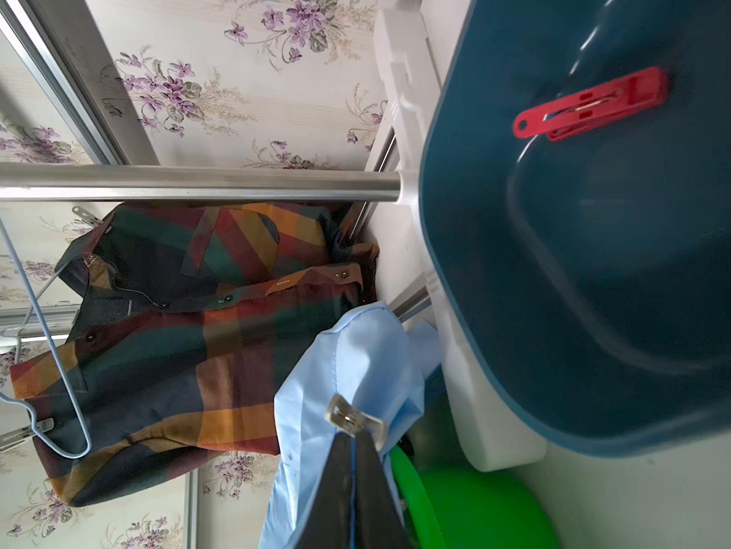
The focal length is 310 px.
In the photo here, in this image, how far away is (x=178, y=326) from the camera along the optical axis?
403mm

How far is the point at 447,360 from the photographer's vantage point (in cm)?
21.7

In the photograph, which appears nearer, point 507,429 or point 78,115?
point 507,429

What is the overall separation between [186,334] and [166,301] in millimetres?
57

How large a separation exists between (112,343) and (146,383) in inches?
2.88

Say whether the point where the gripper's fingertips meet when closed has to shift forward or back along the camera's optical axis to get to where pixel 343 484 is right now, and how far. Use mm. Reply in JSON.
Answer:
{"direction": "back", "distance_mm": 23}

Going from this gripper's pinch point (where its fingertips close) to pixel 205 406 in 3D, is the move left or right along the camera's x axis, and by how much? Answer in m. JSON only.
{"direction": "left", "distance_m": 0.197}

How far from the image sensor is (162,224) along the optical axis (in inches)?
17.81

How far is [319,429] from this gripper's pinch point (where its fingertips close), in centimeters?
11.1

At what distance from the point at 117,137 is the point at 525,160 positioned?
51.5 cm

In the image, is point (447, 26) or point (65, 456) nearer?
point (447, 26)

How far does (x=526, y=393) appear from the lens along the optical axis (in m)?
0.132

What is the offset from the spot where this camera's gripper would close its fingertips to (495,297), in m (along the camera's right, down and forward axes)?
(0.074, -0.039, 0.075)

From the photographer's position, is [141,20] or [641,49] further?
[141,20]

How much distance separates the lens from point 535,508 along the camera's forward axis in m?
0.194

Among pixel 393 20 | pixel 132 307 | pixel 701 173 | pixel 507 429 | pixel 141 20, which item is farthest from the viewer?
pixel 132 307

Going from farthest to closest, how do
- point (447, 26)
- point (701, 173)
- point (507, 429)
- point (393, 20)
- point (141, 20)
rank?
point (141, 20)
point (393, 20)
point (447, 26)
point (507, 429)
point (701, 173)

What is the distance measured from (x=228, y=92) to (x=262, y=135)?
0.244ft

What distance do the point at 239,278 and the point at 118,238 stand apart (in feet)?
0.590

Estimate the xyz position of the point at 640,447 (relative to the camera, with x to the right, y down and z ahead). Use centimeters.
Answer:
(7.4, 4.4, 8.8)

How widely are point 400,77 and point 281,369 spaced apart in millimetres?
331

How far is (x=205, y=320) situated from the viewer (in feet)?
1.350

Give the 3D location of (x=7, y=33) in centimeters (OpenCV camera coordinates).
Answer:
(-34.1, -21.3, 27.1)

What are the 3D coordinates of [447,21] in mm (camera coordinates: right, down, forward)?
(72, -210, 277)

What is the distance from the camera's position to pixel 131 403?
1.164 feet

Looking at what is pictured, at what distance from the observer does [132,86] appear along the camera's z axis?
0.388 meters

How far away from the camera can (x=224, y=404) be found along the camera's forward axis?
0.370m
